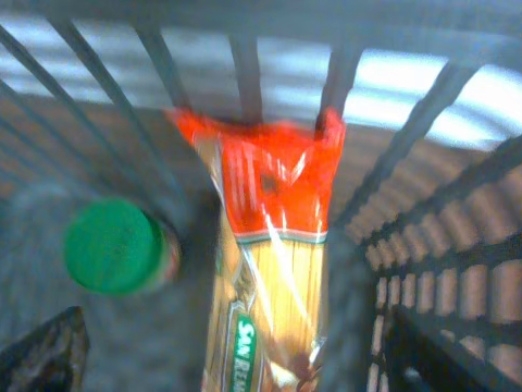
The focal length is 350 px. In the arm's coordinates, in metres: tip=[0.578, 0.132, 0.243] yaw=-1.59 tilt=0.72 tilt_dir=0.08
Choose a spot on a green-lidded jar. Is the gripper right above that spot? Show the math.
Green-lidded jar: pixel (122, 245)
Spot straight below the gripper: (254, 313)
Offset right in the picture ≈ -0.092 m
Offset up in the picture ≈ 0.041 m
Picture right, in the arm's axes = (cos(yaw), sin(yaw)) = (cos(-1.59), sin(-1.59)) = (-0.019, -1.000)
Picture up, in the arm's axes = (-sin(yaw), cos(yaw)) = (1.000, -0.019)
Move = offset right * picture right + offset up * picture up = -0.092 * (-0.019, -1.000) + 0.041 * (1.000, -0.019) = (0.043, 0.091) m
Goal = tip + move = (0.578, 0.132) + (0.043, 0.091) = (0.621, 0.223) m
Length of the move = sqrt(0.043^2 + 0.091^2) = 0.101 m
Lined up (within 0.02 m)? 0.101 >= 0.02, so no
